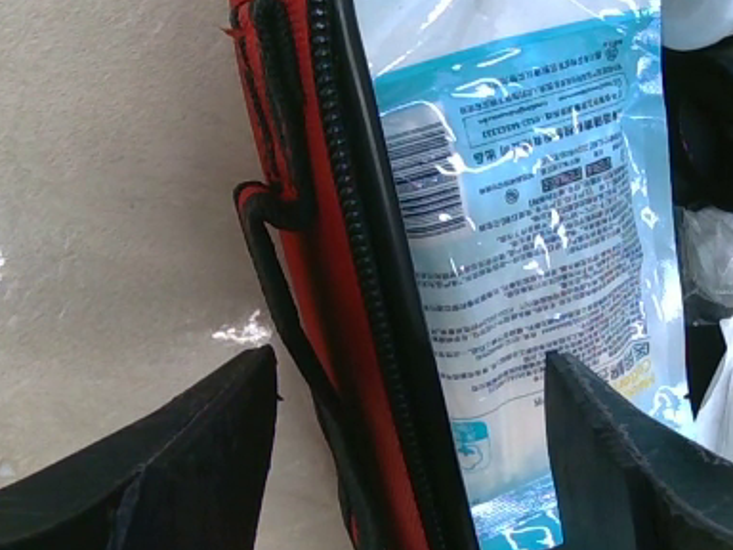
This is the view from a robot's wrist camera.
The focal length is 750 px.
[INFO] the spot at pixel <340, 417> range from camera: 0.153 metres
[INFO] the spot at pixel <638, 63> distance from lens: 0.178 metres
[INFO] farther target (the spot at pixel <84, 197>, the spot at pixel <272, 396>): The spot at pixel <84, 197>
